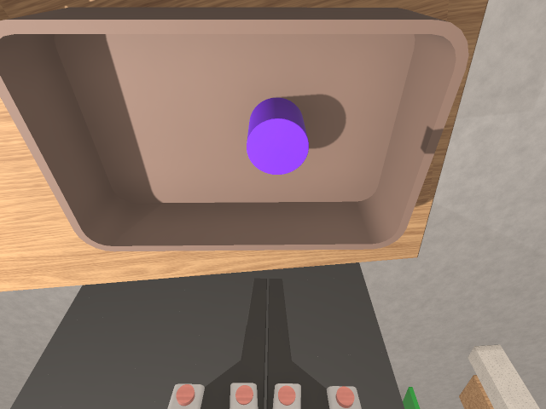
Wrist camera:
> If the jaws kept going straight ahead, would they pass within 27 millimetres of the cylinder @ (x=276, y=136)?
Yep.
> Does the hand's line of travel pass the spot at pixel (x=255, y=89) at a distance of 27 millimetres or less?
Nope.
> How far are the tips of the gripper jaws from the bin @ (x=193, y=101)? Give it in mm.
188
